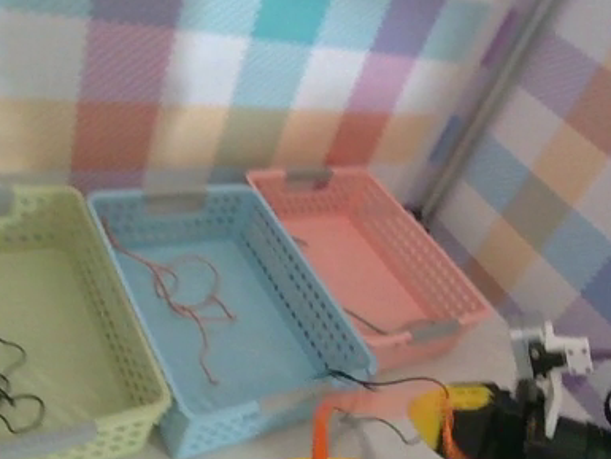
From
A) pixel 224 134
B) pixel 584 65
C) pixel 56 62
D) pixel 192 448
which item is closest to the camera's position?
pixel 192 448

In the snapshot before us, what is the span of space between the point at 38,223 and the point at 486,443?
0.493 metres

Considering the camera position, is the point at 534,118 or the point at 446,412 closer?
the point at 446,412

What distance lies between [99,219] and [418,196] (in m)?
0.592

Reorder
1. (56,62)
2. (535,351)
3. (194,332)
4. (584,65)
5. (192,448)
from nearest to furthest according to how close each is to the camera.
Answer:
(535,351) < (192,448) < (56,62) < (194,332) < (584,65)

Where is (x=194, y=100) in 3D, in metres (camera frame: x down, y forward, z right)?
(-0.144, 0.713, -0.125)

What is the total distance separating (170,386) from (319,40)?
443 mm

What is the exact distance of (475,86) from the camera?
94.7 cm

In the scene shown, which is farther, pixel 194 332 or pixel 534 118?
pixel 534 118

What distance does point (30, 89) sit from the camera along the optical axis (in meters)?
0.611

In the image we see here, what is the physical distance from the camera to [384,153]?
946 mm

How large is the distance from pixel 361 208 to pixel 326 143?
0.116 meters

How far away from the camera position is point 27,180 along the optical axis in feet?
2.208

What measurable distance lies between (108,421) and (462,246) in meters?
0.717

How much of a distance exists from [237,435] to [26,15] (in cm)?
42.4

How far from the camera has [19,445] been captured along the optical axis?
16.88 inches

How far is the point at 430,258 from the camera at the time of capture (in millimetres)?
820

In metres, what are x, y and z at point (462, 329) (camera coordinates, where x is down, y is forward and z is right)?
(0.119, 0.733, 0.187)

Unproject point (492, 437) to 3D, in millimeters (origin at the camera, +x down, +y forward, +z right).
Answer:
(153, 449, 138)

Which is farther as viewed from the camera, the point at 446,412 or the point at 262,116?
the point at 262,116

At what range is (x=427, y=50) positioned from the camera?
33.31 inches

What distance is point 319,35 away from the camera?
2.427ft

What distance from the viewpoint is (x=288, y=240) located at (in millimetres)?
716
